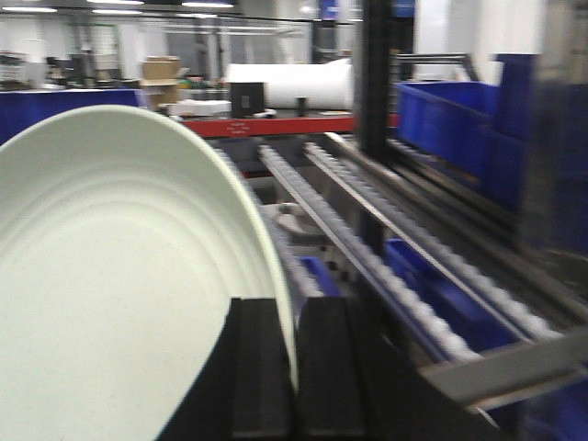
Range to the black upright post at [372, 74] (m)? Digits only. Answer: 1.187
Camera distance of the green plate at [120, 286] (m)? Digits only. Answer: 0.175
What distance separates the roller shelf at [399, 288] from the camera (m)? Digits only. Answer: 0.814
